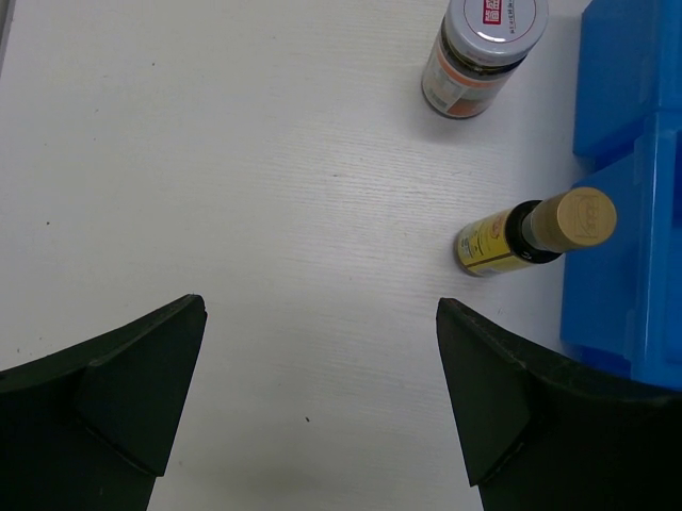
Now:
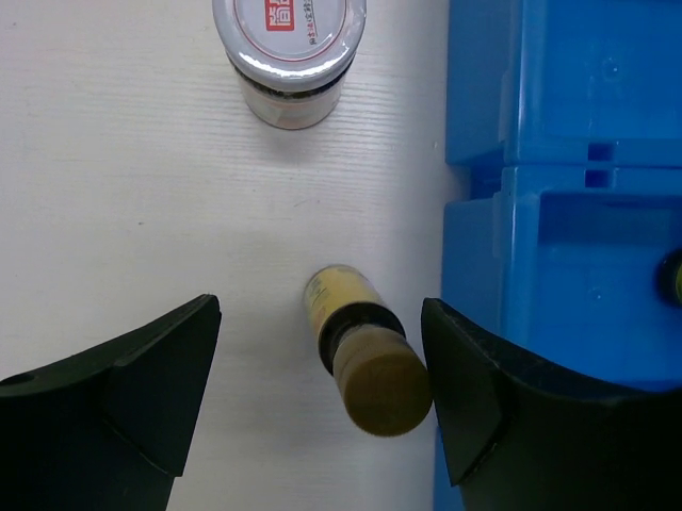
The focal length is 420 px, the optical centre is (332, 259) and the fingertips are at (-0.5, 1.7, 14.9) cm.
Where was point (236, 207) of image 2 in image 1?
[407, 171]
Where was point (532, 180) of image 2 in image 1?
[669, 121]
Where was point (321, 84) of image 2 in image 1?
[510, 62]
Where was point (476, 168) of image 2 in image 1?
[601, 156]
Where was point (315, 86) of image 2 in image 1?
[507, 63]
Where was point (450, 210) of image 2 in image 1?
[578, 186]
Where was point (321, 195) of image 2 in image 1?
[473, 169]
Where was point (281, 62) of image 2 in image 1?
[487, 41]
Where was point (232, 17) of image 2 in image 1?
[462, 10]
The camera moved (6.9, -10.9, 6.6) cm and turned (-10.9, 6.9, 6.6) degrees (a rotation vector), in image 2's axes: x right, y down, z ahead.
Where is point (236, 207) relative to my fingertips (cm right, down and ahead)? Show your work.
Same point in image 1: (407, 171)
Lens distortion: small
Corrected for the turn = (407, 171) rotated by (10.9, -6.9, -6.6) degrees = (343, 79)
Shift in y = 79 - 207 = -128 px
Pixels from centre = 79 - 259 = -180 px
Depth = (focal length * move down - pixels from centre * move ahead) / shift = (420 * (-10.9) - (-180) * 6.6) / (-128) = (-4578 - (-1188)) / (-128) = -3390 / (-128) = 26.5 cm
Right of the camera = (x - centre x) * depth / focal length = (236 - 332) * 26.5 / 420 = -6.1 cm
Down from the camera = (y - centre y) * depth / focal length = (207 - 259) * 26.5 / 420 = -3.3 cm
From the fingertips = (right, down, depth) - fingertips = (-6.1, -3.3, 26.5) - (-0.5, 1.7, 14.9) = (-5.6, -5.0, 11.6) cm
If I closed now, would that point be between the fingertips? no
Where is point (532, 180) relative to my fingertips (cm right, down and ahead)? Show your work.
Same point in image 1: (669, 121)
Lens distortion: small
Corrected for the turn = (669, 121) rotated by (10.9, -6.9, -6.6) degrees = (596, 5)
Shift in y = 5 - 180 = -175 px
Pixels from centre = 5 - 259 = -254 px
Depth = (focal length * move down - pixels from centre * move ahead) / shift = (420 * (-10.9) - (-254) * 6.6) / (-175) = (-4578 - (-1676.4)) / (-175) = -2901.6 / (-175) = 16.6 cm
Right of the camera = (x - centre x) * depth / focal length = (532 - 332) * 16.6 / 420 = 7.9 cm
Down from the camera = (y - centre y) * depth / focal length = (180 - 259) * 16.6 / 420 = -3.1 cm
From the fingertips = (right, down, depth) - fingertips = (7.9, -3.1, 16.6) - (-0.5, 1.7, 14.9) = (8.4, -4.8, 1.7) cm
If I closed now, would that point be between the fingertips? no
